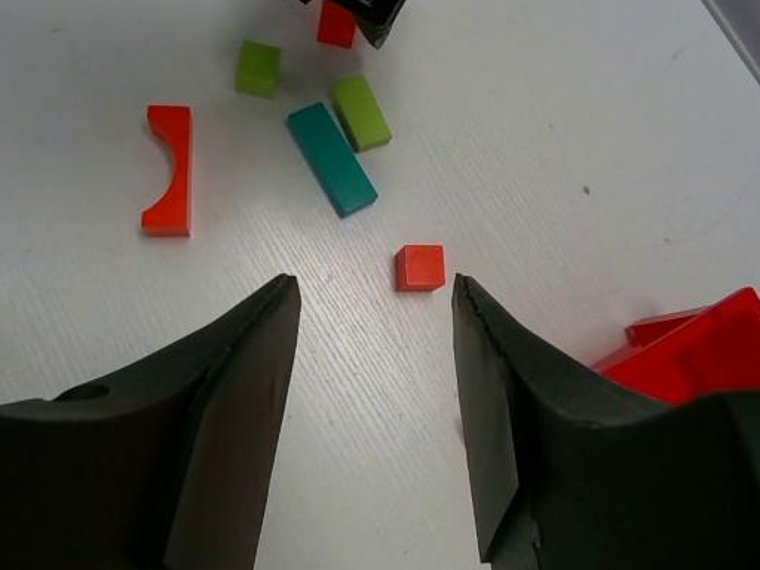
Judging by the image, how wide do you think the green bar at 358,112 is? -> Somewhere near 1.1 inches.
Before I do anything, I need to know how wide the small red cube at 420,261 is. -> About 1.2 inches across.
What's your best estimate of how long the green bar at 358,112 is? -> Around 2.1 inches long.
